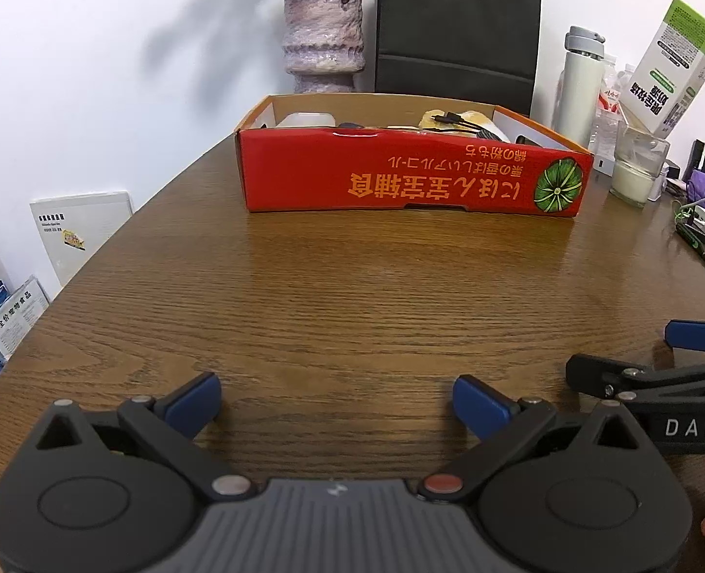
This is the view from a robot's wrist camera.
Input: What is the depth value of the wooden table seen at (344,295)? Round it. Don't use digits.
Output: eight inches
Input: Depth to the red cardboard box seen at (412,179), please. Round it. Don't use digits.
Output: eleven inches
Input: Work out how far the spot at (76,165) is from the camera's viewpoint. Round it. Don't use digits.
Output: twenty-seven inches
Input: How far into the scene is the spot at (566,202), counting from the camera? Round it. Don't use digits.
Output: twelve inches
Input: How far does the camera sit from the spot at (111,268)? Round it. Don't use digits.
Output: nine inches
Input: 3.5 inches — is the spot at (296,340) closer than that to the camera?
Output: no
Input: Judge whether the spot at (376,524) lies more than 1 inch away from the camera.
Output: yes
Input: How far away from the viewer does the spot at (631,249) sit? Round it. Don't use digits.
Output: eleven inches
